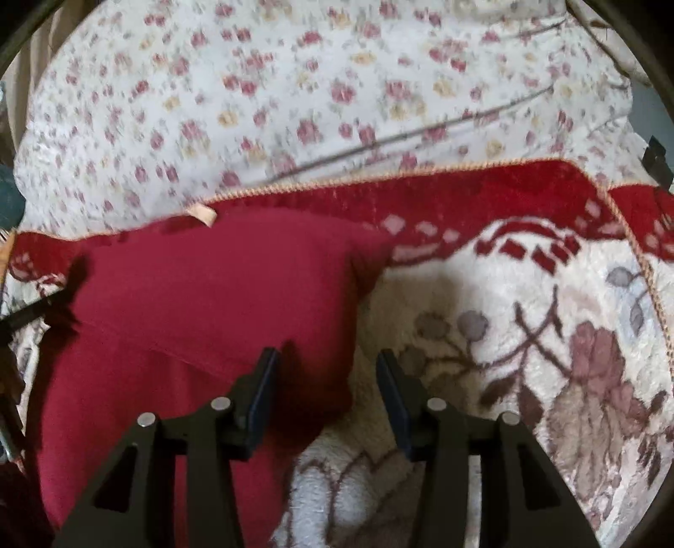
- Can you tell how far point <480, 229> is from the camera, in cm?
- Roughly 20.2 cm from the viewpoint.
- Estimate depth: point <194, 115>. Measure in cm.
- Depth: 24.5 cm.
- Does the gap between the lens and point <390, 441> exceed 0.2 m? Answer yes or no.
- No.
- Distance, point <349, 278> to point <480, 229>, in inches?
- They're about 5.6 in apart.
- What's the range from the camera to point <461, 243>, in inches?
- Somewhere near 8.0 in.
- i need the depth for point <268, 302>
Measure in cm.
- Maybe 14.7 cm.
